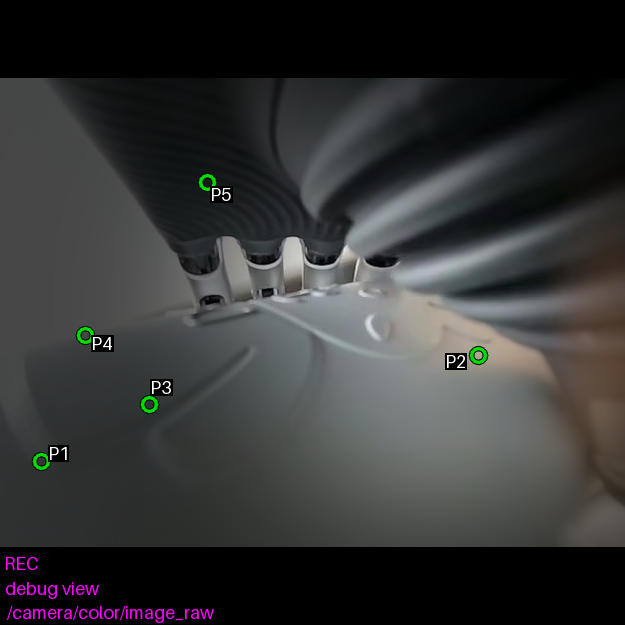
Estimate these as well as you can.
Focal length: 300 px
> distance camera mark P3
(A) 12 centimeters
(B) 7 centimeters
B
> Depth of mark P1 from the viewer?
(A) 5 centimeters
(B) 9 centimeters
A
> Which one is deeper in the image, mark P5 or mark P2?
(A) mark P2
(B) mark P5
A
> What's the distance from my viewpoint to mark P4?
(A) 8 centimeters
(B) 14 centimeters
A
